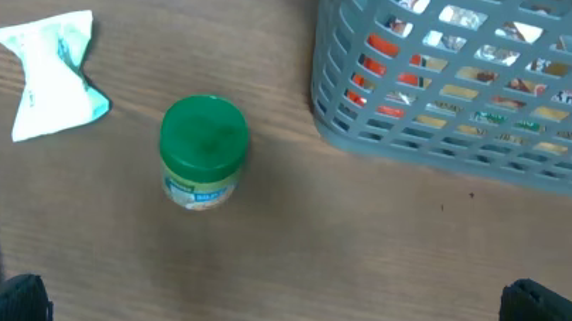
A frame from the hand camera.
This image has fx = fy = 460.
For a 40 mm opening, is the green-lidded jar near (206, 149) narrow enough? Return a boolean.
False
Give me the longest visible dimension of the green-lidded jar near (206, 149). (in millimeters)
96 mm
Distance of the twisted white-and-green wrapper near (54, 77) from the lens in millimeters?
383 mm
